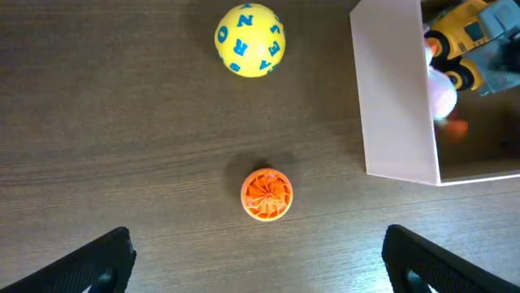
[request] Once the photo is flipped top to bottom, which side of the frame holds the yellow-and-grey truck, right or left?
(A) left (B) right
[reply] B
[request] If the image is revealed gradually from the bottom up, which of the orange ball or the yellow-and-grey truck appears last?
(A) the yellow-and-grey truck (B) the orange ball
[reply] A
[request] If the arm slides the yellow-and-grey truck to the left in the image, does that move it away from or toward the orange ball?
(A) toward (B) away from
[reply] A
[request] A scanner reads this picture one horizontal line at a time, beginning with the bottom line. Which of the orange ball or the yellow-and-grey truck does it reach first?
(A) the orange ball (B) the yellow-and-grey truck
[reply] A
